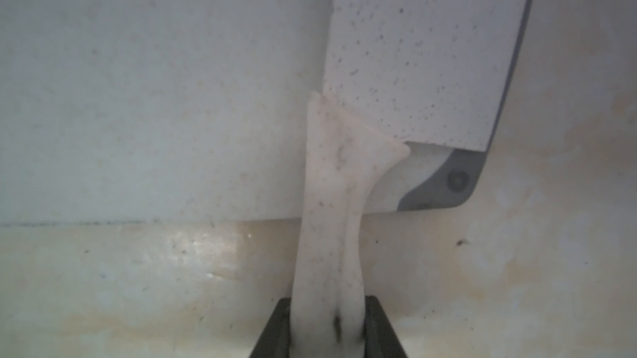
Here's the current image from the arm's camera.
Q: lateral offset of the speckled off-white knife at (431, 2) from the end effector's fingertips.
right: 3.1 centimeters
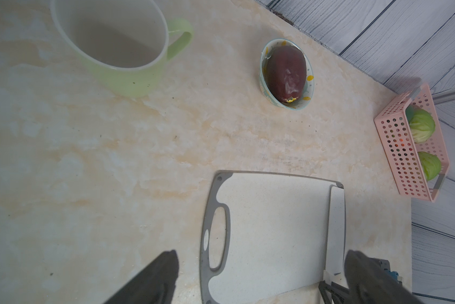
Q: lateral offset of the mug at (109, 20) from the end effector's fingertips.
left: 15.0 centimeters
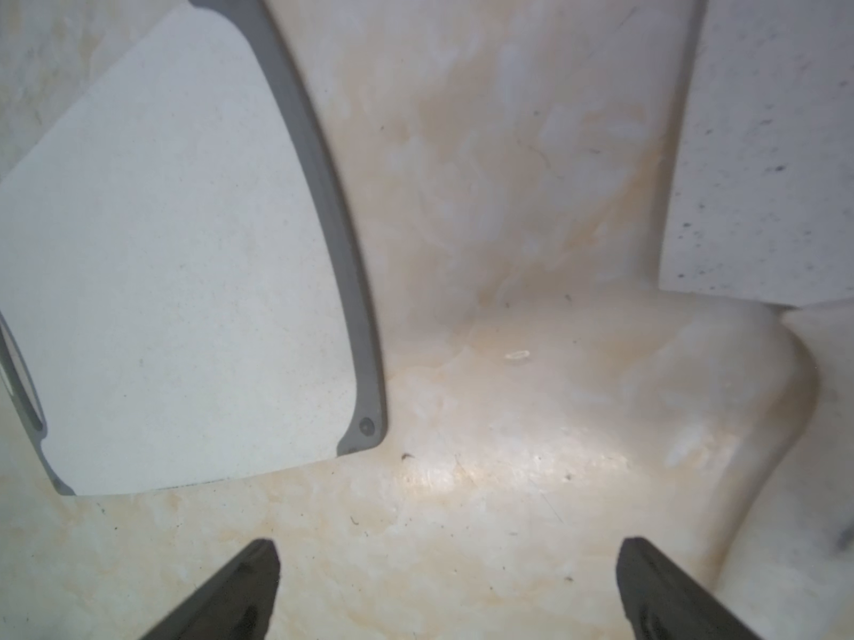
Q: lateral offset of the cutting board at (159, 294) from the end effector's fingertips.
left: 16.2 centimeters
